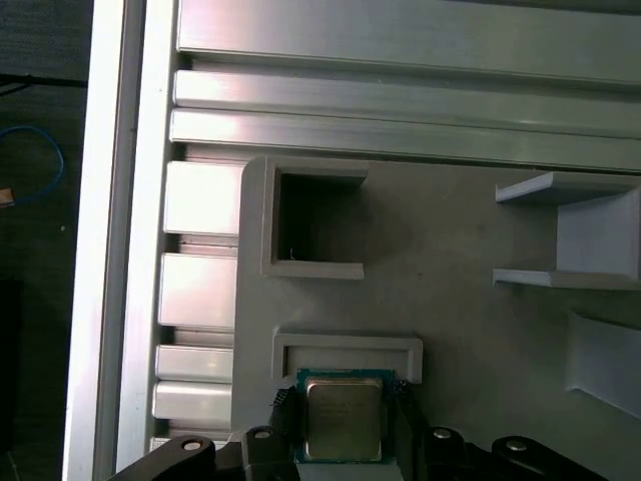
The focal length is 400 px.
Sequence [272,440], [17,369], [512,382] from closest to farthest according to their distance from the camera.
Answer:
[272,440], [512,382], [17,369]

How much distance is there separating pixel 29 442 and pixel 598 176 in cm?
132.2

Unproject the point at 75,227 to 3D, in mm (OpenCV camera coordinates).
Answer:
(-636, -45, 1018)

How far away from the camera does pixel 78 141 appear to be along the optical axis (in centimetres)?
102.6

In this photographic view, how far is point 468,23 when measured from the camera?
0.175m

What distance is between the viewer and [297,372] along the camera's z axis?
154 millimetres

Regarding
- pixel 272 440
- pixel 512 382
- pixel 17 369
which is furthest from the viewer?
pixel 17 369

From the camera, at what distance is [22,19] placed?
102.7 centimetres

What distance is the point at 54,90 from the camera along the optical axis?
102.6cm

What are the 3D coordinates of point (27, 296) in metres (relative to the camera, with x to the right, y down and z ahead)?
(-0.754, 0.130, 1.006)

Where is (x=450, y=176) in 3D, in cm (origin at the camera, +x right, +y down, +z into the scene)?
(5.5, -2.9, 16.7)

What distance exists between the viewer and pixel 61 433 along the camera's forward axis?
1007 mm

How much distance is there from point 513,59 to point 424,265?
10.1cm

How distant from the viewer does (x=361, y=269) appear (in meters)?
0.126

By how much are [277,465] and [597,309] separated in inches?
6.01

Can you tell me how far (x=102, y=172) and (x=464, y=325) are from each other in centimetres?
16.8

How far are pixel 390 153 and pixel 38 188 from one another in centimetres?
114.8

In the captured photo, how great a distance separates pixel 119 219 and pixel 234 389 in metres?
0.088

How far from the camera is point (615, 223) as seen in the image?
0.137 m

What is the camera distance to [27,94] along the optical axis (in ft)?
3.361

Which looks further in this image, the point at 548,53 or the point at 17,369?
the point at 17,369

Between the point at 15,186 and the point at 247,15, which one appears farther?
the point at 15,186

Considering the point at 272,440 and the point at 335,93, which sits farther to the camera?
the point at 335,93
